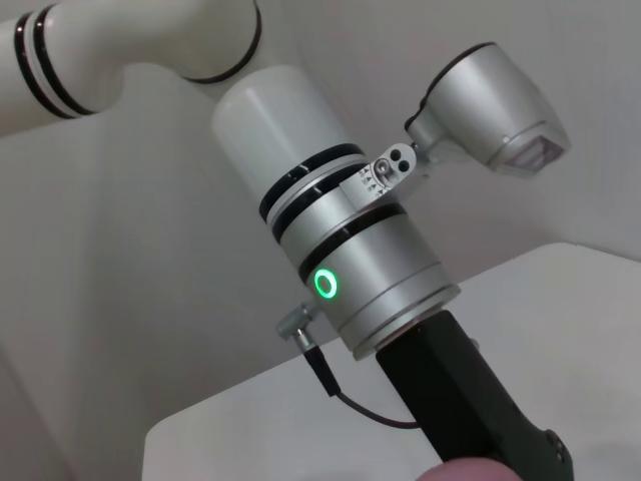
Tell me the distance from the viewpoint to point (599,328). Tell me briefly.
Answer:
Depth: 0.599 meters.
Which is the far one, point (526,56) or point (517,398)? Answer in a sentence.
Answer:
Point (526,56) is the farther one.
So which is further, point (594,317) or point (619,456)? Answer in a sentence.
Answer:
I'd go with point (594,317).
